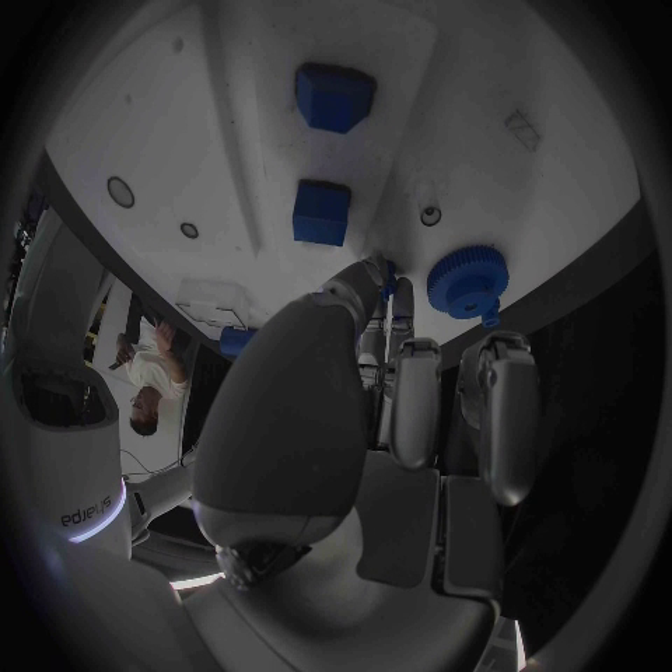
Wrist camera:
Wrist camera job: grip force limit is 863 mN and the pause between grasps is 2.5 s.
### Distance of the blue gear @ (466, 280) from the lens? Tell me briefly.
Maybe 0.108 m.

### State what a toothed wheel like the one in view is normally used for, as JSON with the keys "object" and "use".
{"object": "gear", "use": "transmitting rotation between machine parts"}

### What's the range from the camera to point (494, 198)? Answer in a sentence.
Point (494, 198) sits about 0.069 m away.

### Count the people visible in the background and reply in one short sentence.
There is one person visible in the background.

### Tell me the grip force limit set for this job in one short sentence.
The grip force limit is 863 mN.

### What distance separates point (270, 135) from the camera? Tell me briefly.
Looks like 0.053 m.

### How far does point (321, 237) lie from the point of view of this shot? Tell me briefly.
About 0.076 m from the camera.

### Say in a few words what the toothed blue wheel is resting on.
The white table surface

